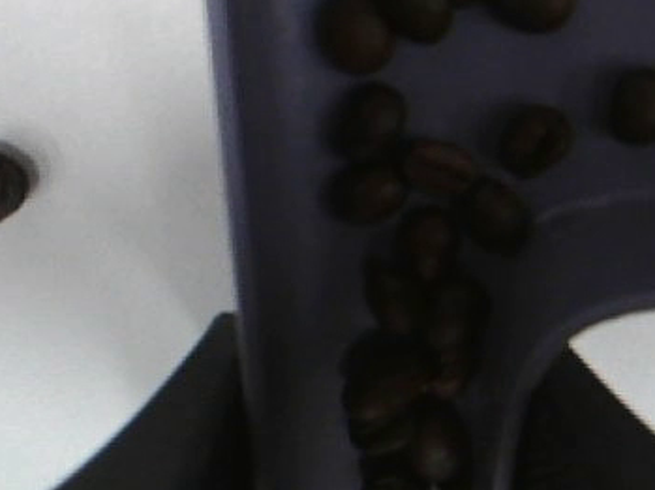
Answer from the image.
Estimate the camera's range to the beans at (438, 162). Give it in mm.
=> about 113 millimeters
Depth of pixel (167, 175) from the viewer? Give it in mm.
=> about 127 millimeters
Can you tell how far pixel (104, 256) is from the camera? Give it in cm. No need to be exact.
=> about 13 centimeters
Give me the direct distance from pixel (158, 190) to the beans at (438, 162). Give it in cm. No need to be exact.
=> about 4 centimeters
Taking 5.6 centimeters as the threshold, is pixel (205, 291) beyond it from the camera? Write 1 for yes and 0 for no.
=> 1
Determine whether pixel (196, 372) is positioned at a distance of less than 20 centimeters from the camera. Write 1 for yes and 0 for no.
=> 1
